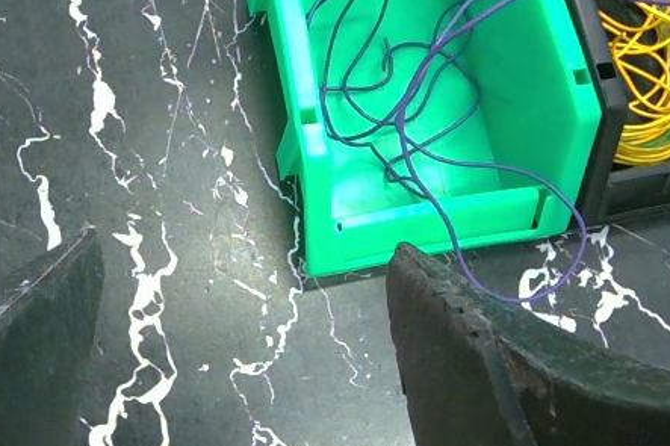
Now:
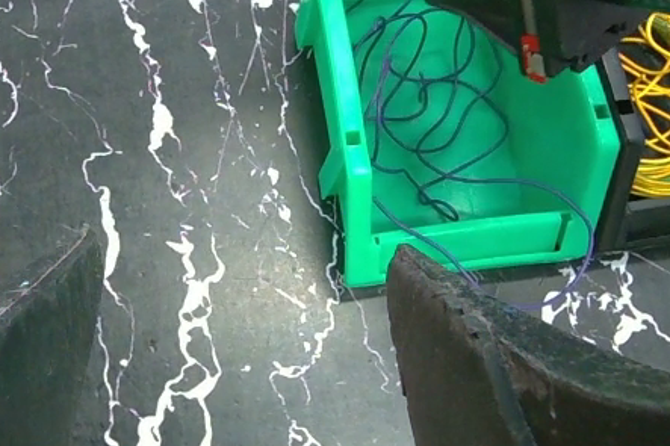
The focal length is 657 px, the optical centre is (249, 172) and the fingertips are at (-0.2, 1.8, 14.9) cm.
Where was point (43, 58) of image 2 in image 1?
out of view
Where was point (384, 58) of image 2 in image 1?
[343, 22]
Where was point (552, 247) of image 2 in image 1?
[530, 224]
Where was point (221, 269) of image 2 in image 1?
[173, 261]
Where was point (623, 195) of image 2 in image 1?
[605, 167]
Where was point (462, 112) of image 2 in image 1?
[430, 80]
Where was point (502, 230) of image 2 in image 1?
[476, 208]
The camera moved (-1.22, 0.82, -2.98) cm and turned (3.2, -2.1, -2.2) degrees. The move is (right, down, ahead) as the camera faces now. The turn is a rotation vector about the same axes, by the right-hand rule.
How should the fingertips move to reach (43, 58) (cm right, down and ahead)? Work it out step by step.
Match in image 1: out of view, so can't triangulate
Depth ≈ 37.4 cm
Right of the camera = (x − centre x) × depth / focal length = (43 − 249) × 37.4 / 657 = -11.7 cm
Down from the camera = (y − centre y) × depth / focal length = (58 − 172) × 37.4 / 657 = -6.5 cm
From the fingertips = (right, down, depth) − fingertips = (-11.7, -6.5, 37.4) − (-0.2, 1.8, 14.9) = (-11.5, -8.3, 22.5) cm
Would closing now pinch that exact spot? no
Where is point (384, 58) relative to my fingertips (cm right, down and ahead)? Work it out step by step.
Match in image 1: (343, 22)
Lens distortion: small, but there's too little parallax to triangulate reliably
Depth ≈ 37.0 cm
Right of the camera = (x − centre x) × depth / focal length = (384 − 249) × 37.0 / 657 = 7.6 cm
Down from the camera = (y − centre y) × depth / focal length = (58 − 172) × 37.0 / 657 = -6.4 cm
From the fingertips = (right, down, depth) − fingertips = (7.6, -6.4, 37.0) − (-0.2, 1.8, 14.9) = (7.8, -8.2, 22.1) cm
Would closing now pinch that exact spot? no
